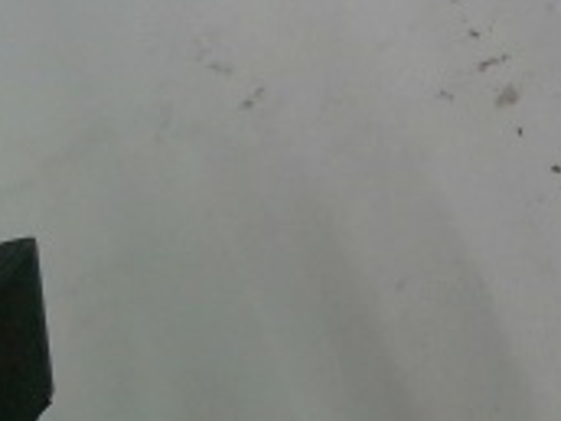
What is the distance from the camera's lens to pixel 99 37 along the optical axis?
207mm

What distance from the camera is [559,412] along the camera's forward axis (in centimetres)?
17.1

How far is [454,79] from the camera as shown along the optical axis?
0.188 meters

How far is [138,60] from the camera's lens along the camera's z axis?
0.204 meters

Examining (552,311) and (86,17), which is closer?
(552,311)

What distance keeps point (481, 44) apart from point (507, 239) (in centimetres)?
5.3

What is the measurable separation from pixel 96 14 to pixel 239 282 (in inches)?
3.51

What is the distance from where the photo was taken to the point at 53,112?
20.6 centimetres

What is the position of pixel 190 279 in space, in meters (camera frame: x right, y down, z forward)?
(-0.024, 0.019, 0.192)

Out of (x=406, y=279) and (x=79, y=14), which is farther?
(x=79, y=14)

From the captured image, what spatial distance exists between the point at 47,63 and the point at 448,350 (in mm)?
138

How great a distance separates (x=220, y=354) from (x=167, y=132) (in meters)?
0.063

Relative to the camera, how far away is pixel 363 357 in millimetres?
181

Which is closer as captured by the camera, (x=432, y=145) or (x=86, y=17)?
(x=432, y=145)

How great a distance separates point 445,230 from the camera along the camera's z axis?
182 mm

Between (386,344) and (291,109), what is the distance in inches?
2.66

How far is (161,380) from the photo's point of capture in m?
0.189

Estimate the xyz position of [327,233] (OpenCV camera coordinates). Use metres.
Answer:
(0.013, 0.006, 0.187)

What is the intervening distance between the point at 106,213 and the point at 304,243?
0.056 metres

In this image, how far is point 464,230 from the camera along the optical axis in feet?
0.595

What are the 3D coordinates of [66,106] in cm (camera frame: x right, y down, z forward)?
(-6.1, -3.0, 20.5)
